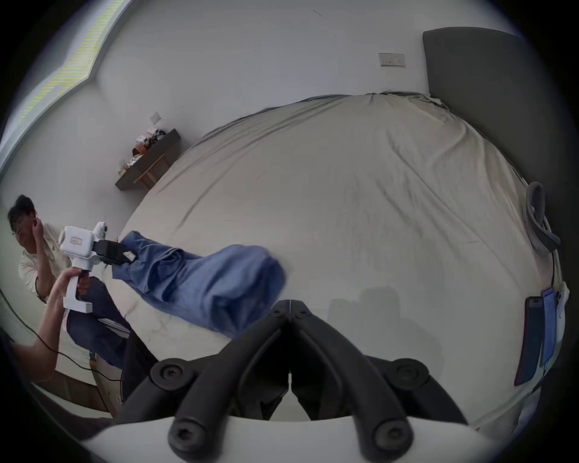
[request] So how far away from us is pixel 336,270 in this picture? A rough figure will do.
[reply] about 25 cm
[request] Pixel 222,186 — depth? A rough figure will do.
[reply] about 52 cm
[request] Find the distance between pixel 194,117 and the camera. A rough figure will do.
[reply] about 122 cm
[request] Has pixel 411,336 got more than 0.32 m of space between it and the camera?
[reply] nope
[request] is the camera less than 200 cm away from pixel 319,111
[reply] yep
